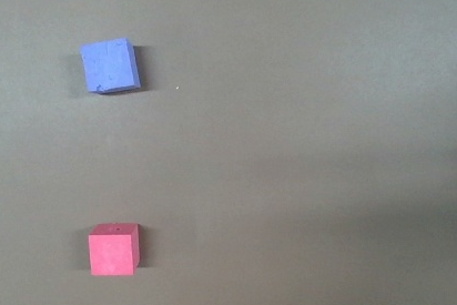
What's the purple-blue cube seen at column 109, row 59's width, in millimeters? 66 mm.
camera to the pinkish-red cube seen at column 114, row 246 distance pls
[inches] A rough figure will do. 23 in.
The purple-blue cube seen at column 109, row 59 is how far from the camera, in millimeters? 545 mm.
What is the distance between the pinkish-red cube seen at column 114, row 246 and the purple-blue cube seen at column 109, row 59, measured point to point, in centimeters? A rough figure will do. 25 cm.
